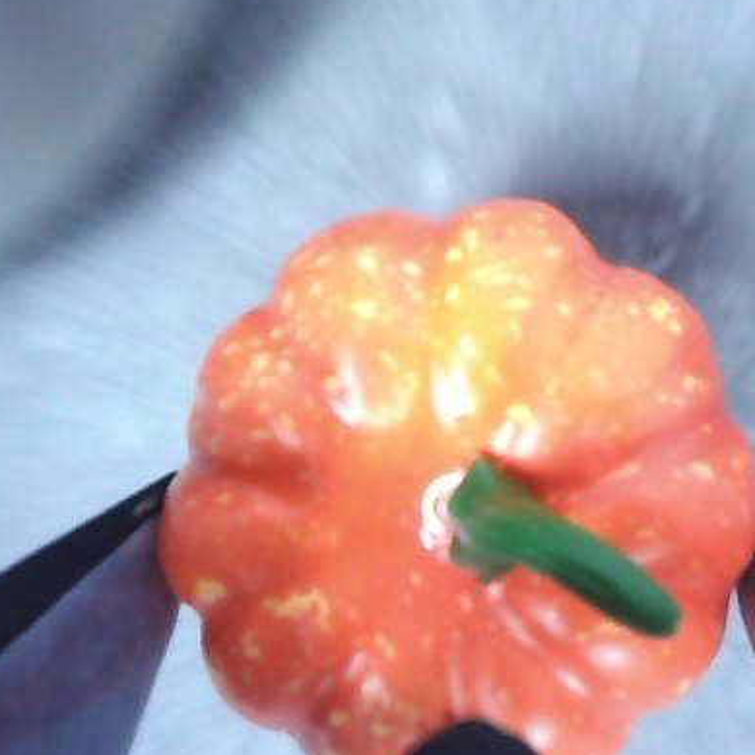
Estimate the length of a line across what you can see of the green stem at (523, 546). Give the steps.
Actual span ≈ 2.3 cm
Edge pixels: (451, 497), (650, 633)
Apparent span = √((650 − 451)² + (633 − 497)²) = 241 px
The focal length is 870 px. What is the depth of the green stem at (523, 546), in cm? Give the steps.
Distance = focal length × actual span / apparent span = 870 × 2.3 / 241 = 8.3 cm
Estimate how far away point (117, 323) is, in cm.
19.9
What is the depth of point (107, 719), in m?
0.111
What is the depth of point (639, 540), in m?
0.097
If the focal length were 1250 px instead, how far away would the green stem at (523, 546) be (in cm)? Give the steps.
Distance = focal length × actual span / apparent span = 1250 × 2.3 / 241 = 11.9 cm
